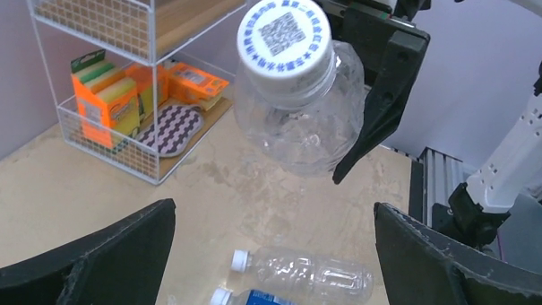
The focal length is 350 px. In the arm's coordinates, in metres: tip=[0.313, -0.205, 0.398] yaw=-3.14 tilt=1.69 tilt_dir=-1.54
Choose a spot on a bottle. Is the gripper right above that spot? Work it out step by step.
Bottle: pixel (281, 269)
Spot straight below the gripper: (273, 209)
Error right in the picture ≈ 0.070 m
Error up in the picture ≈ 0.184 m (measured in the arm's xy plane; from this camera angle, the point appears below the landing spot)
Picture right, in the arm's axes = (cos(yaw), sin(yaw)) = (cos(-3.14), sin(-3.14)) = (-1.000, -0.002)
Picture up, in the arm's axes = (-sin(yaw), cos(yaw)) = (0.002, -1.000)
Move = error right · picture right + error up · picture up = 0.070 · (-1.000, -0.002) + 0.184 · (0.002, -1.000) = (-0.070, -0.184) m
Goal = tip + move = (0.313, -0.205) + (-0.070, -0.184) = (0.243, -0.389) m
Length of the move = √((-0.070)² + (-0.184)²) = 0.197 m
Lined up (within 0.02 m)? 0.197 ≥ 0.02, so no
